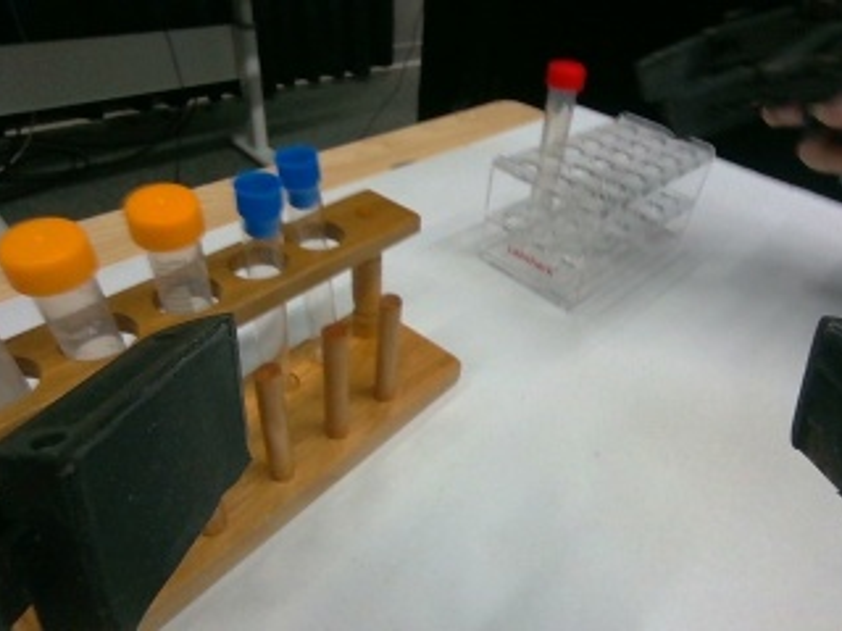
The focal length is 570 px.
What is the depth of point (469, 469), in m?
0.26
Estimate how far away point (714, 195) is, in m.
0.52
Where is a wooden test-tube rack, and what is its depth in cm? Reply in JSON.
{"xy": [332, 400], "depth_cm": 23.1}
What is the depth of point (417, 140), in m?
0.59
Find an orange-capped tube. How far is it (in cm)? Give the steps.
Location: (40, 251)
Edge pixels: (28, 221), (97, 358)
Apparent span = sqrt((97 - 28)**2 + (358 - 221)**2) = 153 px
True span ~ 4.3 cm
Depth = focal length * true span / apparent span = 570 * 4.3 / 153 = 16.0 cm
